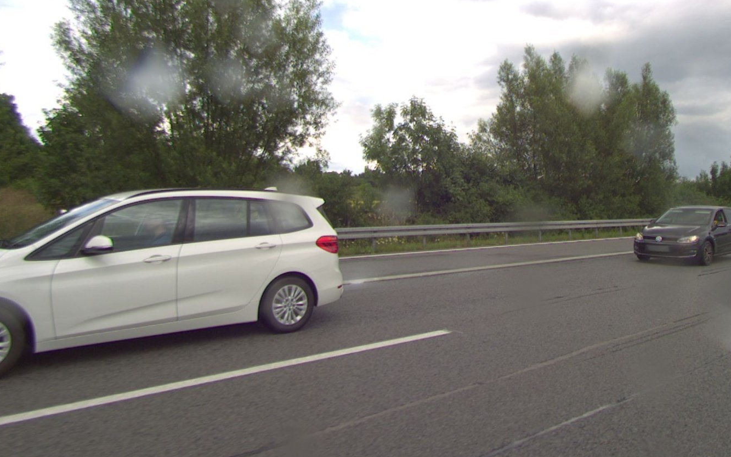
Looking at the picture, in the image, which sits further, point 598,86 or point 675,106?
point 675,106

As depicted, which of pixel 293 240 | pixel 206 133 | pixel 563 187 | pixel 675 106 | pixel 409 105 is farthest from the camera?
pixel 675 106

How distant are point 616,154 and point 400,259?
1811 cm

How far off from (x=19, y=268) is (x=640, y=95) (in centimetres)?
3192

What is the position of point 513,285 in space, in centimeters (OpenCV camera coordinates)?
(262, 97, 947)

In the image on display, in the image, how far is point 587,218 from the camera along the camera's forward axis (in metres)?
27.3

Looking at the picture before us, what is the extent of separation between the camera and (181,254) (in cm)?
570

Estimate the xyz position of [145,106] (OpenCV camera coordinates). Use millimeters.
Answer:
(-5488, -2960, 14158)

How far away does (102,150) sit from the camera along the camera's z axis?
1690 cm

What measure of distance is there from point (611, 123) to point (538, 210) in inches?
358

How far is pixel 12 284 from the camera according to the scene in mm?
4937

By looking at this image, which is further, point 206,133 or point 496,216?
point 496,216

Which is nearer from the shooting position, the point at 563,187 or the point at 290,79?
the point at 290,79

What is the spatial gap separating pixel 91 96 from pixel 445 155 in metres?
13.6

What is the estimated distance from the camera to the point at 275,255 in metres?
6.27

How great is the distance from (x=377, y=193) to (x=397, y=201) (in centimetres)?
110

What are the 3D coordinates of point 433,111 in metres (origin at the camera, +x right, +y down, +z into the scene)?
(2.98, -4.88, 23.26)

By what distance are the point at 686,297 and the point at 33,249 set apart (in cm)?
856

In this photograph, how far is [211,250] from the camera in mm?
5859

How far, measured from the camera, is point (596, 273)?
1103 centimetres

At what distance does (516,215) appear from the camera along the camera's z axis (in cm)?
2298

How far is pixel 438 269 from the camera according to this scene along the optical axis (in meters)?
11.9

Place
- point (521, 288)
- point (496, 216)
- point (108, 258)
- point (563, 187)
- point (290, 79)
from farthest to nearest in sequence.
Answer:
point (563, 187), point (496, 216), point (290, 79), point (521, 288), point (108, 258)
